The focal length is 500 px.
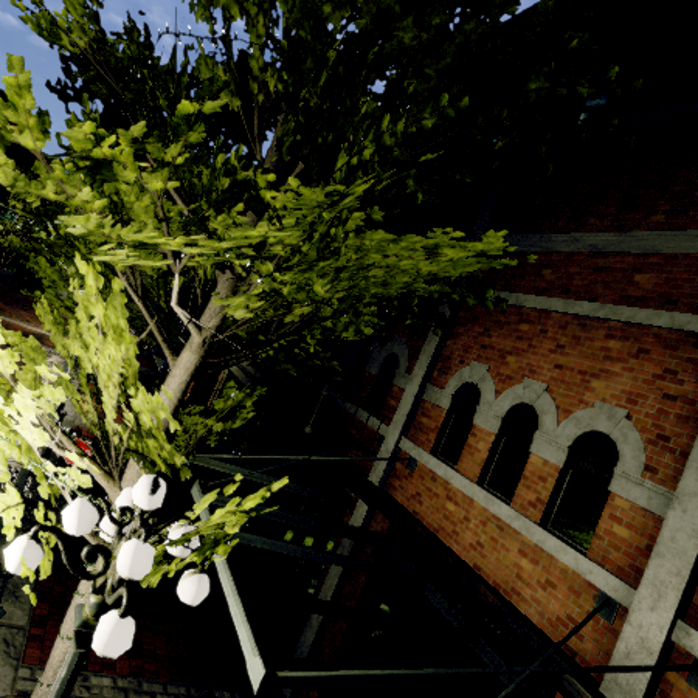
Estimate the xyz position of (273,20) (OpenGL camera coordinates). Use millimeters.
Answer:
(-614, 2649, -3707)

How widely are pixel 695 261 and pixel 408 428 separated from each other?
425cm

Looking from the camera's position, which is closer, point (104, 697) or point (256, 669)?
point (256, 669)

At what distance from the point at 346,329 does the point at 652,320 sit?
307 centimetres

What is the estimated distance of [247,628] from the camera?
157 inches

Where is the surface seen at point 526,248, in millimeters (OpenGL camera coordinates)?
(2456, 1456, -7177)

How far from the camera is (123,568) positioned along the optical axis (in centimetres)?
321

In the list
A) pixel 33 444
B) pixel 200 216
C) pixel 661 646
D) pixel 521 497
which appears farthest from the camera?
pixel 521 497

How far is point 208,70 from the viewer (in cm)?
474

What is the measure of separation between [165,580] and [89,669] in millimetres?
2544

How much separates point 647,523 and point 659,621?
30.4 inches

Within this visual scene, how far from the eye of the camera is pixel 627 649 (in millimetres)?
4551

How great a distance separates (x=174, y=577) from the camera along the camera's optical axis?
9365 millimetres

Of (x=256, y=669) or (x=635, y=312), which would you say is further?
(x=635, y=312)

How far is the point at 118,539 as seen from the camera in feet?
12.4

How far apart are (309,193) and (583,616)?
4609 millimetres

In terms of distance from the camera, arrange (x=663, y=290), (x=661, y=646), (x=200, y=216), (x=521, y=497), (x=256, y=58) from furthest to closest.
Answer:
(x=521, y=497), (x=663, y=290), (x=661, y=646), (x=256, y=58), (x=200, y=216)

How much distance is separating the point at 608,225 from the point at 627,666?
4.48 metres

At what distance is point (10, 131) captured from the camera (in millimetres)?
3759

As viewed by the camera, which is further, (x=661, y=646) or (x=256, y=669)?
(x=661, y=646)

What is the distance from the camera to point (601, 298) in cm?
598

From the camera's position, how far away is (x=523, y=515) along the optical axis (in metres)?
5.84

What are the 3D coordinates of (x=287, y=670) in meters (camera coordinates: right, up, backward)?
(-0.47, -2.26, -3.75)
